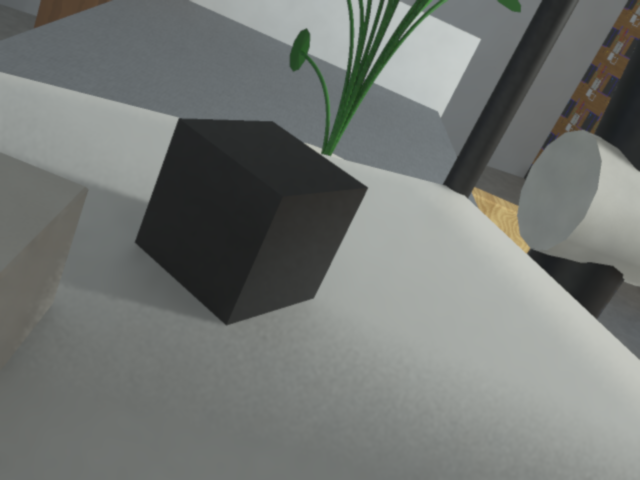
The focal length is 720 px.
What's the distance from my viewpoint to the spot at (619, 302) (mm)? Looks like 3177mm.
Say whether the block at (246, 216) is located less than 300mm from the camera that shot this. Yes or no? yes
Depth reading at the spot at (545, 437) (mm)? Estimated at 244mm.
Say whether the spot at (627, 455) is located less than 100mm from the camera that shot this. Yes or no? no
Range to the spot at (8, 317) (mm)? The camera is 155mm from the spot at (8, 317).
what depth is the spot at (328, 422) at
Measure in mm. About 202mm from the camera.
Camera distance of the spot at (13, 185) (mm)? Around 167mm.
